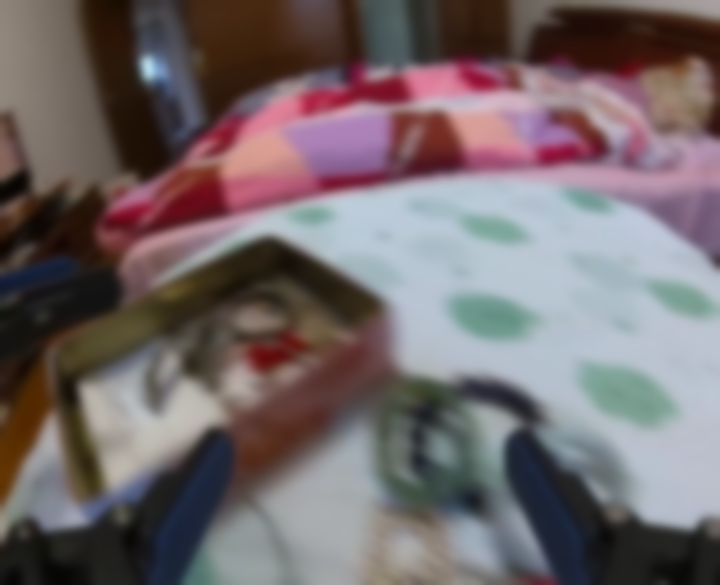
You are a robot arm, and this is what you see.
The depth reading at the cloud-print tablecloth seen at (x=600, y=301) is 24.8cm.
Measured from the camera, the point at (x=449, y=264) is 31.0cm away.
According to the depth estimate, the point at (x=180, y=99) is 409.4cm from the camera.
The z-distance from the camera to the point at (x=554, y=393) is 19.7cm.
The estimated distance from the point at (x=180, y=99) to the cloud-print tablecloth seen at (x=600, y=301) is 516.6cm.
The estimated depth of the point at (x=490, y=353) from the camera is 23.0cm.
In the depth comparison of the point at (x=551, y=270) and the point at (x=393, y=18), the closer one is the point at (x=551, y=270).
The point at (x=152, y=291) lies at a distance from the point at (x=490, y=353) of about 23.7cm.
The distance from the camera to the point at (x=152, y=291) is 25.5cm.
